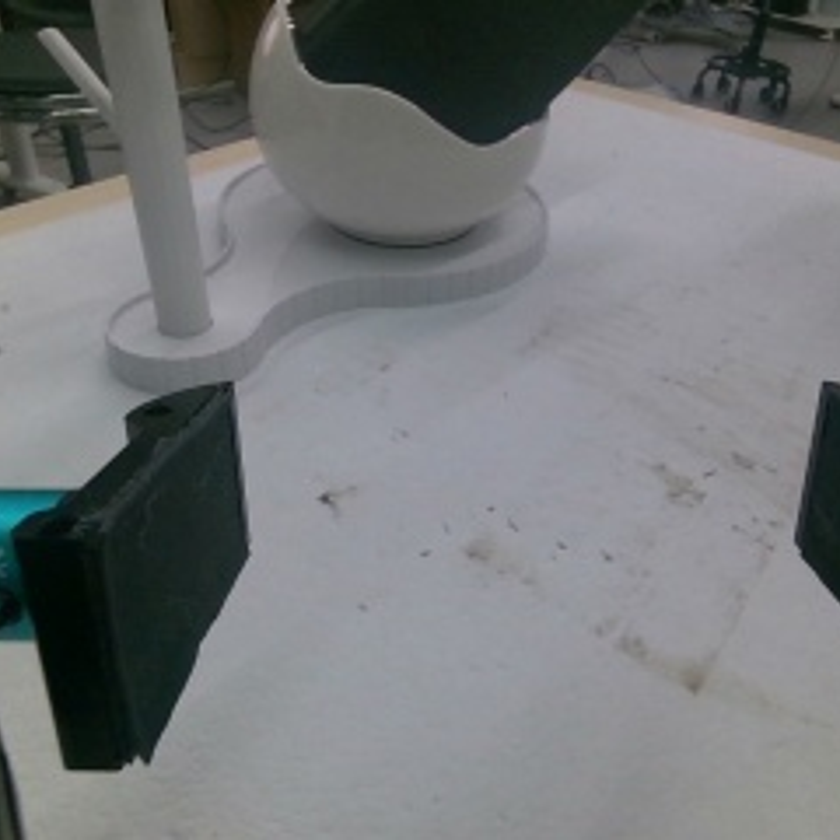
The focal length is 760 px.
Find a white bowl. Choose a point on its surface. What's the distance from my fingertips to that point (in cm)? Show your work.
Where the fingertips would meet: at (524, 462), depth ≈ 11.2 cm
White bowl: at (379, 169), depth ≈ 30.9 cm
Forward = object depth - fingertip depth = 30.9 - 11.2 = 19.7 cm
Right of the fingertips ≈ -4.0 cm
Down from the fingertips ≈ -10.8 cm
Total distance = √(forward² + right² + down²) = √(19.7² + (-4.0)² + (-10.8)²) = 22.8 cm
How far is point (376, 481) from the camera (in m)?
0.25
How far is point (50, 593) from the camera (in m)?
0.07
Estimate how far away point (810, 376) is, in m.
0.32
